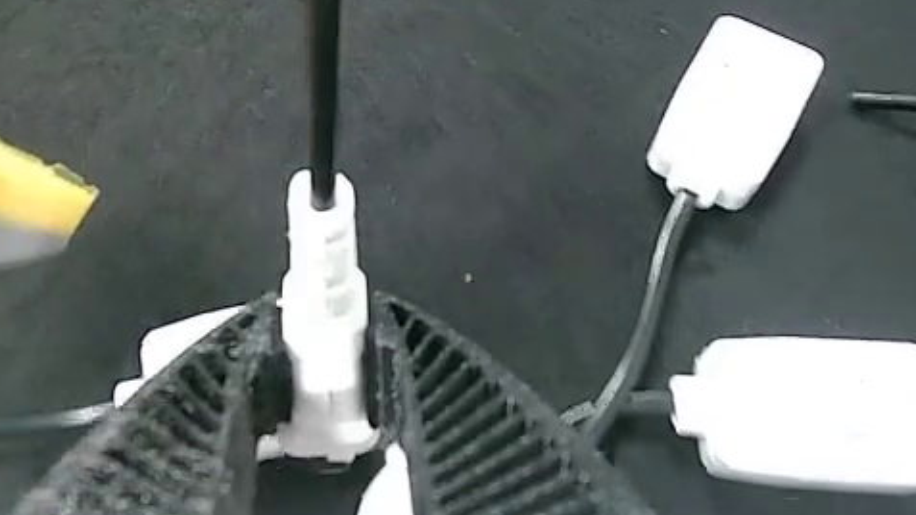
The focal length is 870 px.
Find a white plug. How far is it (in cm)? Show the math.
Location: (786, 412)
Edges: (810, 487), (817, 339)
Size in the image = sqrt((817 - 810)^2 + (487 - 339)^2) = 148 px
Physical size: about 3.2 cm
Depth = focal length * physical size / size in the image = 870 * 3.2 / 148 = 18.8 cm
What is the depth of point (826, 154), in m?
0.240
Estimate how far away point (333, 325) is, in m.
0.122
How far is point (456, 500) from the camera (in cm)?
9.1
